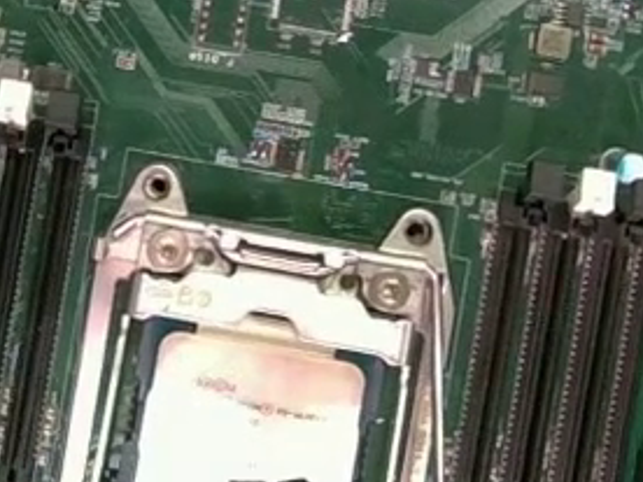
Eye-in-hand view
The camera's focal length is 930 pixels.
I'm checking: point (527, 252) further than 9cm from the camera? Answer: Yes
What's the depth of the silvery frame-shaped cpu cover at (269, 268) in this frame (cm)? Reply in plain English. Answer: Seen from the camera, the silvery frame-shaped cpu cover at (269, 268) lies at a depth of 19.2cm.
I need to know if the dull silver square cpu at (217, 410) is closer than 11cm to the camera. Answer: No
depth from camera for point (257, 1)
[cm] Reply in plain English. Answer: The depth of point (257, 1) is 19.3cm.
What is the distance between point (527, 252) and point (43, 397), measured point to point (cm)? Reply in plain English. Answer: The direct distance between point (527, 252) and point (43, 397) works out to 10.6cm.
